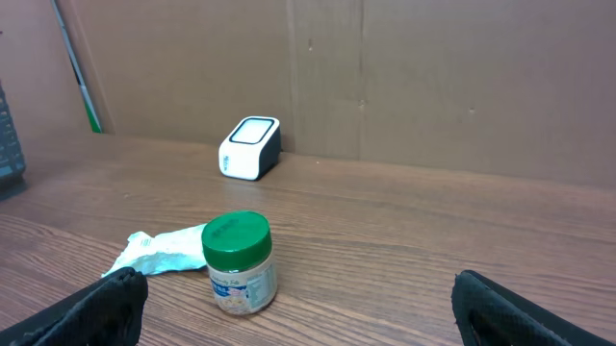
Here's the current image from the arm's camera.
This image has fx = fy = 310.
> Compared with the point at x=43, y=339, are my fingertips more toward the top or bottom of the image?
Top.
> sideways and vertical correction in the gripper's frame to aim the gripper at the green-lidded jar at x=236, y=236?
6.6 centimeters to the left, 10.6 centimeters down.
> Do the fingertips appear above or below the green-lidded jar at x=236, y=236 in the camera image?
Below.
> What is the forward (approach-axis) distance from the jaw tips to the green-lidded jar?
16.8 centimeters.
